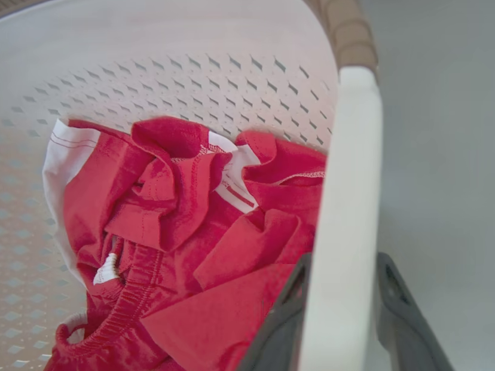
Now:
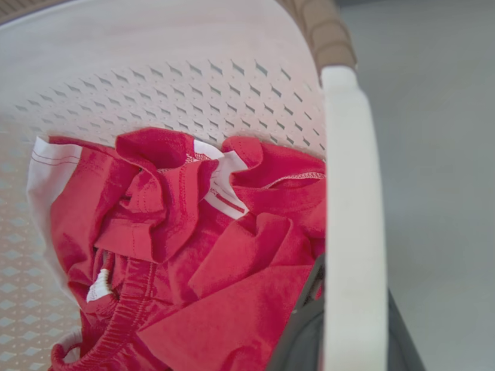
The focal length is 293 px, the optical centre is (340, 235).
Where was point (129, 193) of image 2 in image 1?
[142, 180]
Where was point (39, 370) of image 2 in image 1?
[43, 348]
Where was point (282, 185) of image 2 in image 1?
[293, 182]
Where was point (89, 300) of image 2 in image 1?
[96, 282]
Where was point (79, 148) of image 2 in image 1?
[98, 133]
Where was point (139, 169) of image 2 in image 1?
[153, 158]
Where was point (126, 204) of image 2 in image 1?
[138, 191]
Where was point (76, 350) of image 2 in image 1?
[80, 331]
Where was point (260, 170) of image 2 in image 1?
[272, 166]
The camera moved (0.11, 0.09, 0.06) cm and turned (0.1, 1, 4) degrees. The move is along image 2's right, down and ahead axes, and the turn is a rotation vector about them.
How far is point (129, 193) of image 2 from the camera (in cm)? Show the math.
Match in image 1: (142, 180)
Lens distortion: small
With the camera's turn undone = (142, 180) rotated by (-0.1, -1, -4) degrees = (131, 194)
Parallax in x = 131 - 129 = 2 px, too small to triangulate
Depth by eye ≈ 21.2 cm
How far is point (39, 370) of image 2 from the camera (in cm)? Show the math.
Match in image 1: (43, 348)
Lens distortion: too large to triangulate
Depth by eye ≈ 20.1 cm
